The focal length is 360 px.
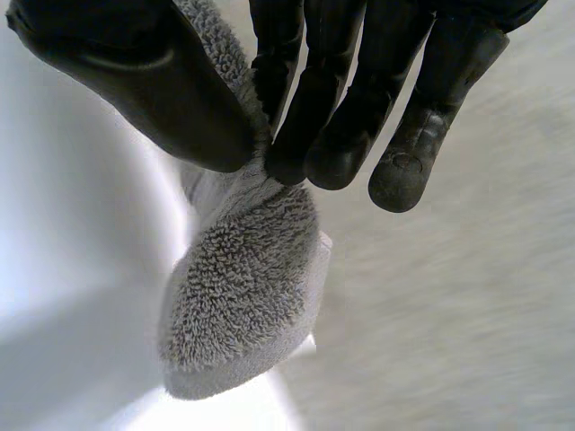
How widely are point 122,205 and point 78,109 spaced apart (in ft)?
0.537

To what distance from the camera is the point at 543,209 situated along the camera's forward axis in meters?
0.492

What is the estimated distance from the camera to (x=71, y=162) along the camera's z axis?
0.498 m

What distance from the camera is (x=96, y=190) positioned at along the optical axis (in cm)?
51.1

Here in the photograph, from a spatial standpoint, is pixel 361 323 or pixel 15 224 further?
pixel 361 323

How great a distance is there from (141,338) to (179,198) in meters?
0.268

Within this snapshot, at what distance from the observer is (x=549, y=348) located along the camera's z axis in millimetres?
498

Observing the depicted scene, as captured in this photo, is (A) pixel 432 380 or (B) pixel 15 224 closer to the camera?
(B) pixel 15 224

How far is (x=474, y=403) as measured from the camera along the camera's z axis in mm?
532

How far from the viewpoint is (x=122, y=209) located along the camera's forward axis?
0.536 metres

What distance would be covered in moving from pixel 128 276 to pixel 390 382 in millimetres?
439

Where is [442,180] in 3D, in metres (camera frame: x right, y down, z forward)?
(0.238, -0.048, 0.532)

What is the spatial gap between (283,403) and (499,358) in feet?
1.176

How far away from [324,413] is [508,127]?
0.542 metres

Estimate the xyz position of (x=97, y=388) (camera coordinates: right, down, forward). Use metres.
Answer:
(-0.213, 0.201, 0.400)

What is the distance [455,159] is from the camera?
1.720 feet

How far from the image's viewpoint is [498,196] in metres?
0.510

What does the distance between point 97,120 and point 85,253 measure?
23.2cm

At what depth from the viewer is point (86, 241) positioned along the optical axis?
0.467 meters

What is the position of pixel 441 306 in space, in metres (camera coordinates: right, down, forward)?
(0.241, 0.145, 0.541)

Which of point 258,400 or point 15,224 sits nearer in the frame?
point 15,224
